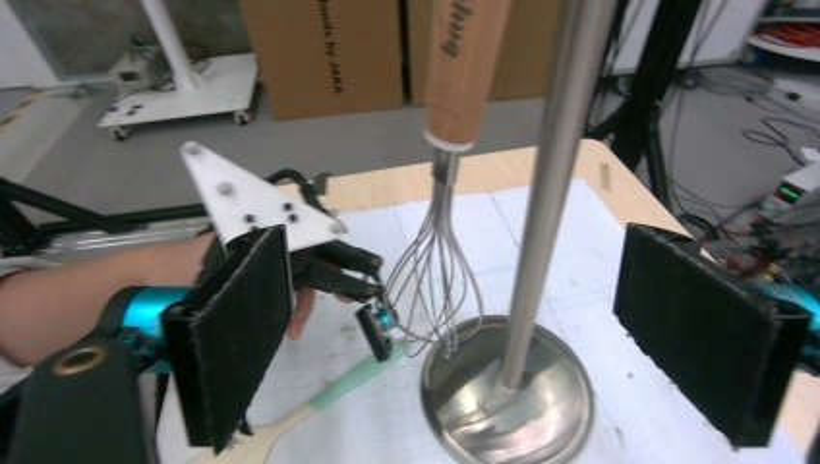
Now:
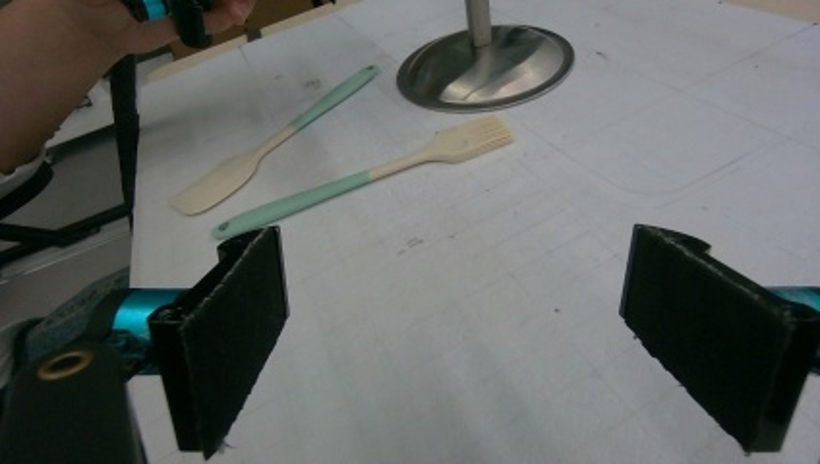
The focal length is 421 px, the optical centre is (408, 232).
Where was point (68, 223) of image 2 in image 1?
[123, 209]
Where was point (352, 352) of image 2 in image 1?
out of view
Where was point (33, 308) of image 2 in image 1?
hidden
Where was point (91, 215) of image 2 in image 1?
[145, 208]
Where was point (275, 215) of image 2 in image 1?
out of view
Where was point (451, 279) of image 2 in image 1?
out of view
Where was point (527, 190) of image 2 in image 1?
out of view
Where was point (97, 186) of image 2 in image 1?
[158, 177]
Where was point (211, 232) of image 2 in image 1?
out of view
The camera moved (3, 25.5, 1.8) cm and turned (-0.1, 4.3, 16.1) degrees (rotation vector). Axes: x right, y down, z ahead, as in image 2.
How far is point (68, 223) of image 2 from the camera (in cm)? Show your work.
Match in image 1: (123, 209)
Lens distortion: small
Without the rotation = (123, 209) rotated by (0.1, -4.3, -16.1) degrees = (80, 296)
Disparity in y = 296 − 223 = 73 px
Pixels from centre = 296 − 232 = 64 px
Depth = (focal length × move down − pixels from centre × move ahead) ÷ disparity = (421 × 25.5 − 64 × 1.8) ÷ 73 = (10735.5 − 115.2) ÷ 73 = 10620.3 ÷ 73 = 145.5 cm
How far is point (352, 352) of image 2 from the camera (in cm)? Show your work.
Match in image 1: out of view, so can't triangulate
Depth ≈ 19.5 cm
